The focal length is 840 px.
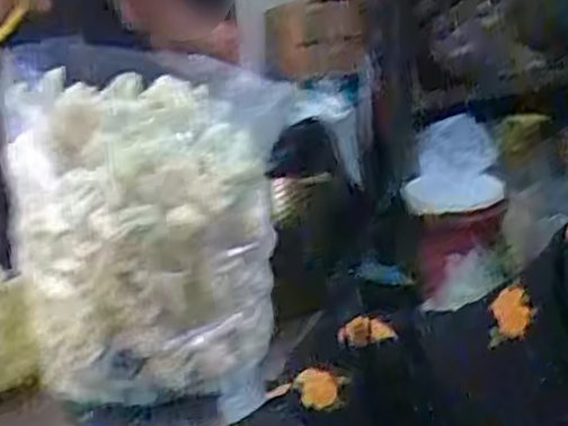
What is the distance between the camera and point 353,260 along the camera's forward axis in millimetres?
2251

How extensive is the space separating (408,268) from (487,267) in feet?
0.965

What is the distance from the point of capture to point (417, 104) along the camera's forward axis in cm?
248.3

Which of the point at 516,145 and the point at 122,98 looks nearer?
the point at 122,98

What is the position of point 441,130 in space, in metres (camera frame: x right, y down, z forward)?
(0.492, -0.259, 2.604)

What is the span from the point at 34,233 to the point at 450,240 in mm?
1913

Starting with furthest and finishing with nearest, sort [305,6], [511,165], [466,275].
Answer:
[511,165], [466,275], [305,6]

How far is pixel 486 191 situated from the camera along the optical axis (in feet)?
9.172

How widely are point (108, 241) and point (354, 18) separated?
1.957 m

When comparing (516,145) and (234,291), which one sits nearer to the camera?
(234,291)

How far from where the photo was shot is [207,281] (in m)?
0.824

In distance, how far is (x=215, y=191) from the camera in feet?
2.595

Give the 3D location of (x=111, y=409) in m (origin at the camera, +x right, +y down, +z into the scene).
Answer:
(-0.172, 0.196, 0.838)

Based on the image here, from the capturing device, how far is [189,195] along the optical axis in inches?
31.22

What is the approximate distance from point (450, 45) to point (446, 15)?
94 mm

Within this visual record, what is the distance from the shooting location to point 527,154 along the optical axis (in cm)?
282.5

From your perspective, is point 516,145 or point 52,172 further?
point 516,145

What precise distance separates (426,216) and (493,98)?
1.806ft

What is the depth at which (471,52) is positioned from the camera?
105.33 inches

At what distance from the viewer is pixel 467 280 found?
8.587ft

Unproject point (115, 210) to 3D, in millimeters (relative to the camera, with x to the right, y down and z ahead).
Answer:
(-155, -3, 776)

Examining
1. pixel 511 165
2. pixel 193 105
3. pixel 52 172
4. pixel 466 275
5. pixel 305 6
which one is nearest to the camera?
pixel 52 172

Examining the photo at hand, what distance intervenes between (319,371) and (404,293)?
7.152 ft
